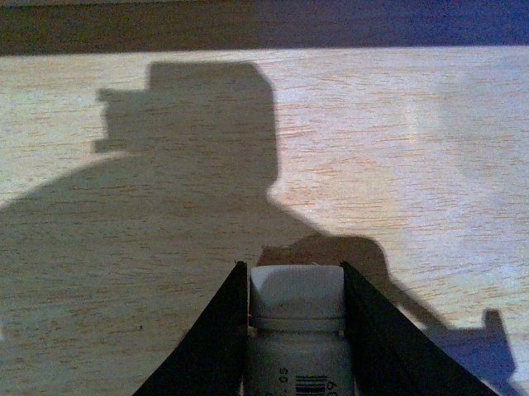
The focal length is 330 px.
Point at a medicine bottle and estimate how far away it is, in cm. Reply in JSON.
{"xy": [298, 351], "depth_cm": 8.1}
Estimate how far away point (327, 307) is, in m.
0.086
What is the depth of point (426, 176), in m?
0.119
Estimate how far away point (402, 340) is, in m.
0.069
